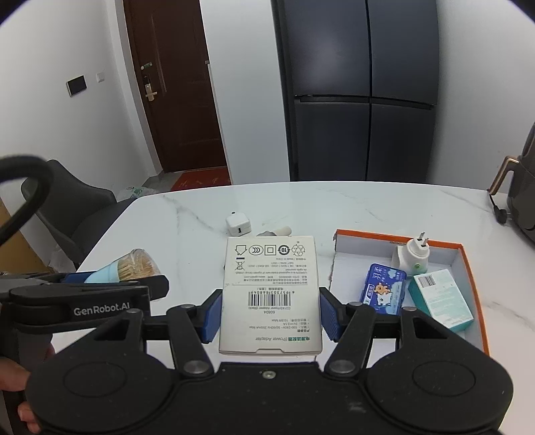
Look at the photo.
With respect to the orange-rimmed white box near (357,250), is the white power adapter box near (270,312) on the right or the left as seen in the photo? Left
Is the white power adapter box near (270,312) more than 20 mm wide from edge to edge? Yes
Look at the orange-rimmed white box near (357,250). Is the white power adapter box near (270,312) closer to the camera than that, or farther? Closer
